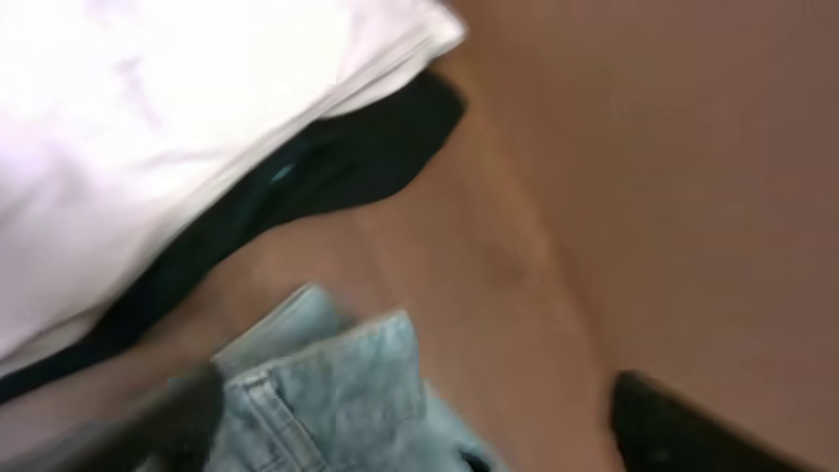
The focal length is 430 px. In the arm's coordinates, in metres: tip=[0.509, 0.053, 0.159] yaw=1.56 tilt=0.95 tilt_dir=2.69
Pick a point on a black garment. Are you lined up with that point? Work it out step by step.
Black garment: at (340, 156)
Going straight down, the gripper lands at: (259, 395)
Error right in the image: about 0.025 m
Error up in the image: about 0.145 m
Image right, in the arm's axes = (cos(yaw), sin(yaw)) = (cos(1.56), sin(1.56)) = (0.011, 1.000)
Image up, in the arm's axes = (-sin(yaw), cos(yaw)) = (-1.000, 0.011)
Move = error right * image right + error up * image up = 0.025 * (0.011, 1.000) + 0.145 * (-1.000, 0.011) = (-0.145, 0.027) m
Goal = tip + move = (0.509, 0.053) + (-0.145, 0.027) = (0.364, 0.080) m
Length of the move = sqrt((-0.145)^2 + 0.027^2) = 0.147 m
Lined up (within 0.02 m)? 0.147 >= 0.02, so no
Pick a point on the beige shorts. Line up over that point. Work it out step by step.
Beige shorts: at (172, 106)
Going straight down, the gripper lands at: (259, 395)
Error right in the image: about -0.068 m
Error up in the image: about 0.125 m
Image right, in the arm's axes = (cos(yaw), sin(yaw)) = (cos(1.56), sin(1.56)) = (0.011, 1.000)
Image up, in the arm's axes = (-sin(yaw), cos(yaw)) = (-1.000, 0.011)
Move = error right * image right + error up * image up = -0.068 * (0.011, 1.000) + 0.125 * (-1.000, 0.011) = (-0.126, -0.067) m
Goal = tip + move = (0.509, 0.053) + (-0.126, -0.067) = (0.383, -0.014) m
Length of the move = sqrt((-0.126)^2 + (-0.067)^2) = 0.143 m
Lined up before moving (within 0.02 m)? 0.143 >= 0.02, so no
